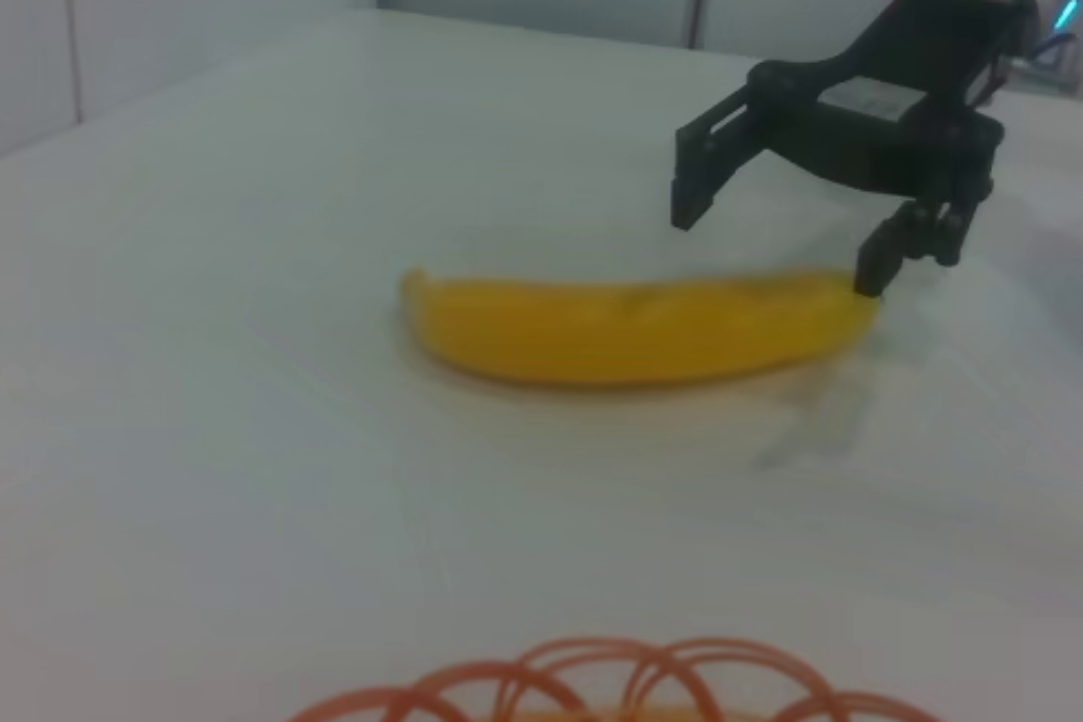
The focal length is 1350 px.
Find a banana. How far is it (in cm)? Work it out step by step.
Pixel: (506, 330)
Edges: (411, 329), (867, 329)
Apparent size = 867 - 411 = 456 px
True size ≈ 17.8 cm
Depth = focal length * true size / apparent size = 1350 * 17.8 / 456 = 52.7 cm
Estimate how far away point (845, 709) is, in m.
0.352
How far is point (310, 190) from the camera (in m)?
0.701
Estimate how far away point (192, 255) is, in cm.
62.1
